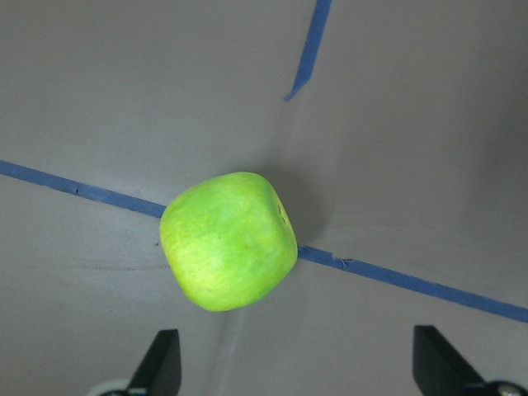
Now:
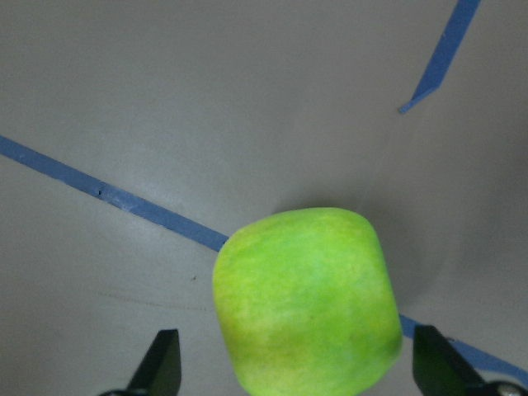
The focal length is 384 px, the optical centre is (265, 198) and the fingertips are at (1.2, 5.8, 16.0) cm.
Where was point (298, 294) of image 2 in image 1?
[209, 225]
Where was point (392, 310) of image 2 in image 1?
[274, 228]
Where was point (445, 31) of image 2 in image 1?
[307, 38]
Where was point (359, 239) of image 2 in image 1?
[249, 186]
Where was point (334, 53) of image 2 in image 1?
[232, 63]
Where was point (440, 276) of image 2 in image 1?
[333, 215]
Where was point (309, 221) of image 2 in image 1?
[217, 180]
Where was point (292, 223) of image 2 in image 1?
[207, 184]
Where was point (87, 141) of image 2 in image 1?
[62, 153]
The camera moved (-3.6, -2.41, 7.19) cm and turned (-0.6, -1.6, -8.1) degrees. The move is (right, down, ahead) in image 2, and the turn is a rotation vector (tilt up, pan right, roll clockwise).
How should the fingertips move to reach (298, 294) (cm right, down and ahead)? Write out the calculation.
In image 1: (209, 225)
Lens distortion: small
With the camera's turn undone = (209, 225) rotated by (0.6, 1.6, 8.1) degrees = (217, 214)
Disparity in x = 217 - 298 = -81 px
Pixels from centre = 217 - 265 = -48 px
Depth = (focal length * move right - pixels from centre * move ahead) / disparity = (384 * (-3.6) - (-48) * 7.19) / (-81) = (-1382.4 - (-345.12)) / (-81) = -1037.28 / (-81) = 12.8 cm
Right of the camera = (x - centre x) * depth / focal length = (298 - 265) * 12.8 / 384 = 1.1 cm
Down from the camera = (y - centre y) * depth / focal length = (294 - 198) * 12.8 / 384 = 3.2 cm
Offset = (right, down, depth) - fingertips = (1.1, 3.2, 12.8) - (1.2, 5.8, 16.0) = (-0.1, -2.6, -3.2) cm
Would closing now pinch that exact spot? no
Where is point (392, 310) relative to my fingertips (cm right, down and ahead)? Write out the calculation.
In image 1: (274, 228)
Lens distortion: small
With the camera's turn undone = (274, 228) rotated by (0.6, 1.6, 8.1) degrees = (281, 226)
Disparity in x = 281 - 392 = -111 px
Pixels from centre = 281 - 265 = 16 px
Depth = (focal length * move right - pixels from centre * move ahead) / disparity = (384 * (-3.6) - 16 * 7.19) / (-111) = (-1382.4 - 115.04) / (-111) = -1497.44 / (-111) = 13.5 cm
Right of the camera = (x - centre x) * depth / focal length = (392 - 265) * 13.5 / 384 = 4.5 cm
Down from the camera = (y - centre y) * depth / focal length = (310 - 198) * 13.5 / 384 = 3.9 cm
Offset = (right, down, depth) - fingertips = (4.5, 3.9, 13.5) - (1.2, 5.8, 16.0) = (3.3, -1.9, -2.5) cm
Would closing now pinch that exact spot? no
